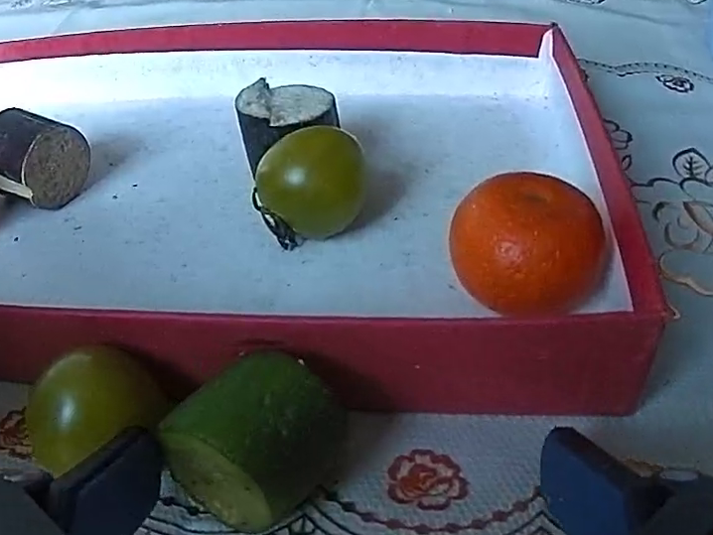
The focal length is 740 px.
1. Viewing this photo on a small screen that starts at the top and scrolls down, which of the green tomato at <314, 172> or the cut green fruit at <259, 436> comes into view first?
the green tomato
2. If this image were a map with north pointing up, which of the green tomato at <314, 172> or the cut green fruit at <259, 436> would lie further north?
the green tomato
